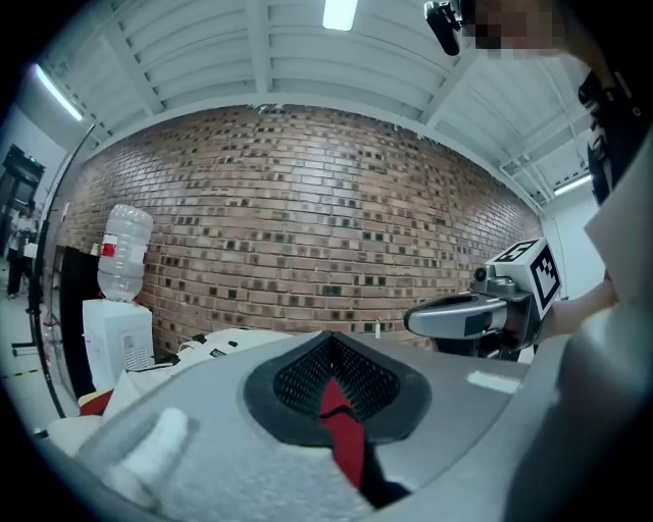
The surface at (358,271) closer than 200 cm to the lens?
yes
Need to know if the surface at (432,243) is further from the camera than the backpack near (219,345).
yes
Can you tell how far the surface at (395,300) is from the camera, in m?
0.79 m
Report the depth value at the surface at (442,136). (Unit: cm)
117 cm
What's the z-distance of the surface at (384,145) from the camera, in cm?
99 cm
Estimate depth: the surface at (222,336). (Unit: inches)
16 in
